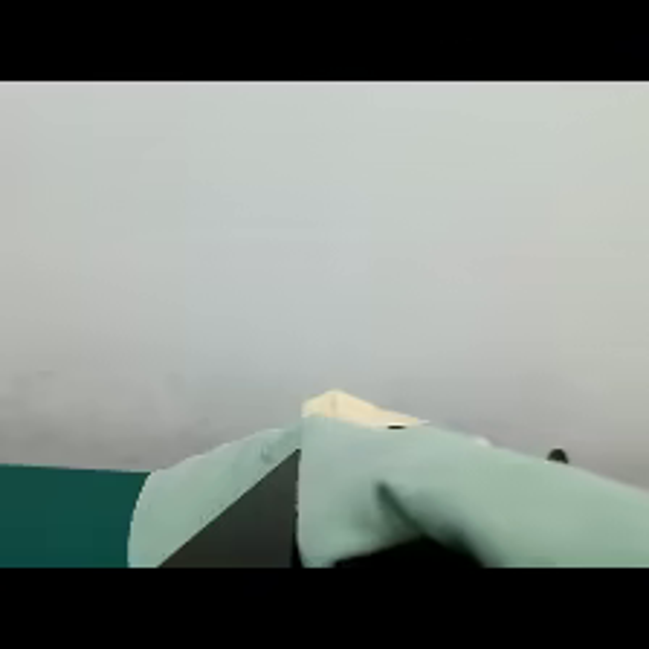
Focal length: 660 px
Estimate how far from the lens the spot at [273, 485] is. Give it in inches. About 5.4 inches.
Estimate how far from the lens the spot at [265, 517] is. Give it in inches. About 4.7 inches.
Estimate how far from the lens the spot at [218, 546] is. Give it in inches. About 4.3 inches.
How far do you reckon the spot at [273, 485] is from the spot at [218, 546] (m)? About 0.029 meters.
